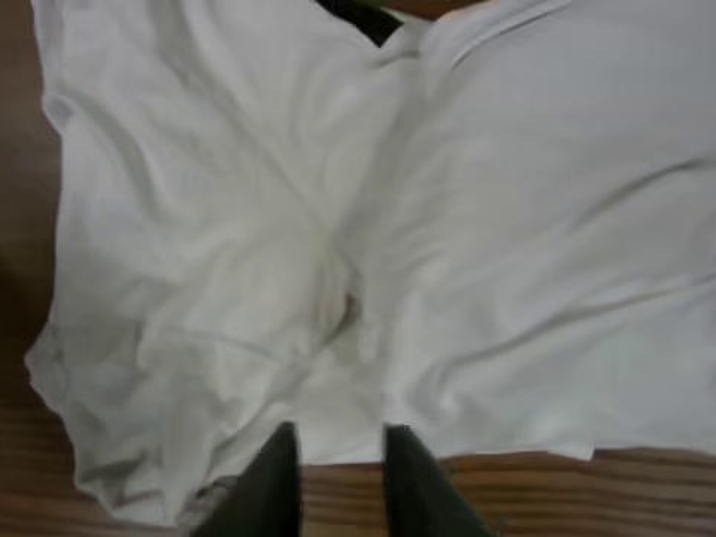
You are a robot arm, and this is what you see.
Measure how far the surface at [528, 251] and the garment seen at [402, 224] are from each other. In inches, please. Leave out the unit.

2.1

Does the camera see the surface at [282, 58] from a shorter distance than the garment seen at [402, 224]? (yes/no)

No

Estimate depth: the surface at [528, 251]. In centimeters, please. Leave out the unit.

19.4

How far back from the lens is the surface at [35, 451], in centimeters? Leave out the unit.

28.1

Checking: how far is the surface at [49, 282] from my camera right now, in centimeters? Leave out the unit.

28.1

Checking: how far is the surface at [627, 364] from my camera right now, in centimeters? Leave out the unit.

20.0

